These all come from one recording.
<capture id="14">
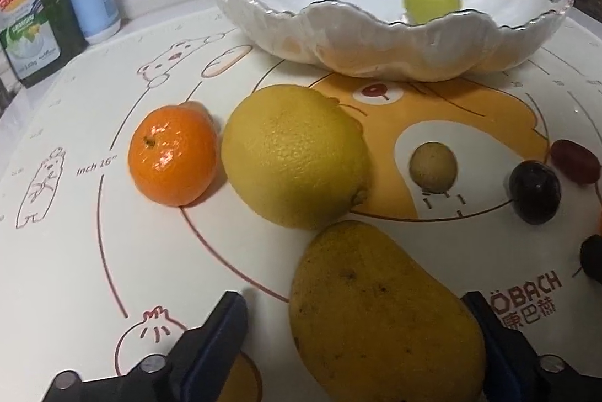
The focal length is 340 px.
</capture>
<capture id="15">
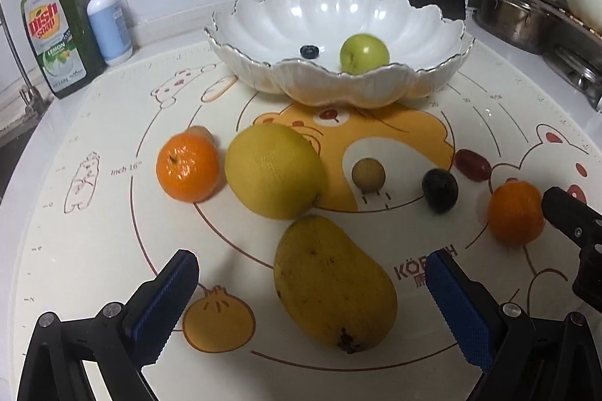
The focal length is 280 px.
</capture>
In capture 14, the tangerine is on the left.
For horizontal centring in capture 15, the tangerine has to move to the left.
